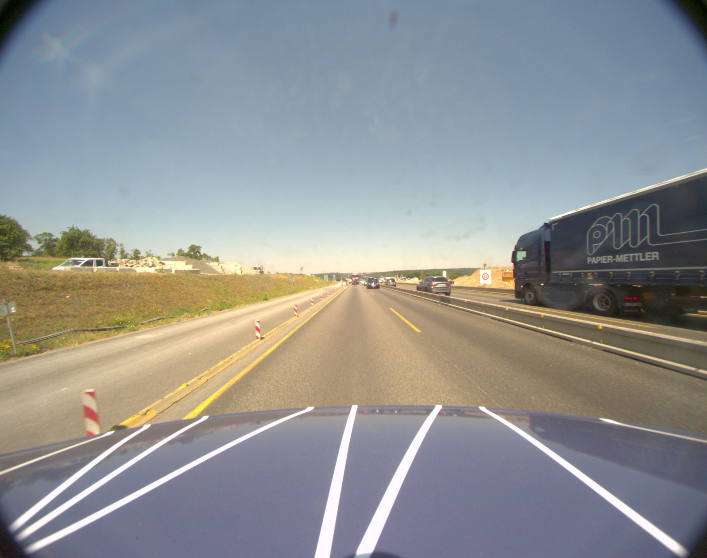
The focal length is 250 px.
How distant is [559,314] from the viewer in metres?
10.2

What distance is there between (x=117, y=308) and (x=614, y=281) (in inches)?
826

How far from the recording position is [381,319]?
10.2 meters

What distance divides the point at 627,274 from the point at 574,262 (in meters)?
1.96

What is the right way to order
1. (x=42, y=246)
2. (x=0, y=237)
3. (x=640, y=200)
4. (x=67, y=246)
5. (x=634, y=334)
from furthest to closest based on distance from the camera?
(x=42, y=246)
(x=67, y=246)
(x=0, y=237)
(x=640, y=200)
(x=634, y=334)

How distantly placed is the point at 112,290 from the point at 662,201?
22675 mm

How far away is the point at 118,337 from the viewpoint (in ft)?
29.3

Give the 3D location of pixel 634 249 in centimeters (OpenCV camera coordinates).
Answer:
(860, -98, 765)

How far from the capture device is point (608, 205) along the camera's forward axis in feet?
27.4

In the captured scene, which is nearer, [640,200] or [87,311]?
[640,200]

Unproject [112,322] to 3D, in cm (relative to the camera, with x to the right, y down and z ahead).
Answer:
(-1090, 185, 1117)

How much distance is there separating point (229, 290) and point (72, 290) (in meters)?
13.2

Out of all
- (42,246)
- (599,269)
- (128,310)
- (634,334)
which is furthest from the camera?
(42,246)

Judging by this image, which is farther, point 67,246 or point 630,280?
point 67,246

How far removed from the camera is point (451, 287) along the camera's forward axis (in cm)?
1814

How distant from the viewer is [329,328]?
8518mm

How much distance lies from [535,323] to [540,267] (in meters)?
6.59

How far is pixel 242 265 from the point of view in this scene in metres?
64.1

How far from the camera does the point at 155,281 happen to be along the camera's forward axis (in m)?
16.9

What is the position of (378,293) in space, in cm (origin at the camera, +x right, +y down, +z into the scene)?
(253, 130, 2700)

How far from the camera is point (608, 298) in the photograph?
8.45 m

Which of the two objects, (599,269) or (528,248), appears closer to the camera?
(599,269)

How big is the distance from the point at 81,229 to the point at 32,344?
97472 millimetres
